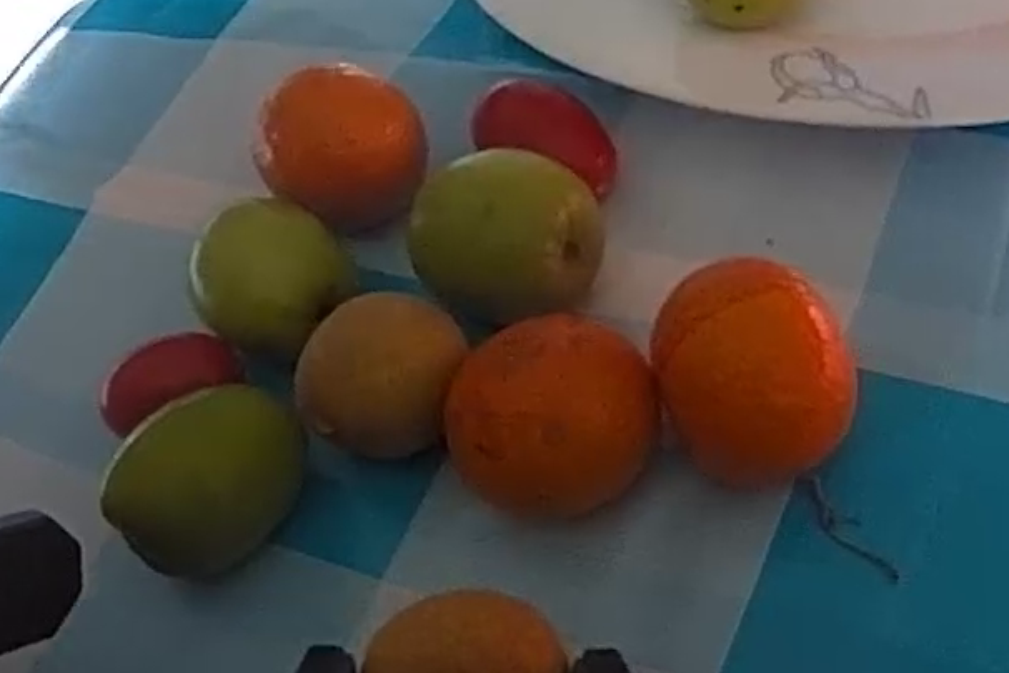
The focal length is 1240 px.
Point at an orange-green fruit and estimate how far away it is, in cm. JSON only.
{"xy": [458, 668], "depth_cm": 13.5}
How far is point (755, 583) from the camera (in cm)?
17.6
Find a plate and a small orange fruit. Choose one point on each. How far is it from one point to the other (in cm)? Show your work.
Plate: at (958, 0), depth ≈ 22.4 cm
Small orange fruit: at (551, 413), depth ≈ 17.5 cm
Difference across the image ≈ 11.8 cm
Depth difference = 22.4 - 17.5 = 4.9 cm
Distance = √(difference across the image² + depth difference²) = √(11.8² + 4.9²) = 12.8 cm
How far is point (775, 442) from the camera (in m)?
0.169
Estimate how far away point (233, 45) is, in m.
0.292
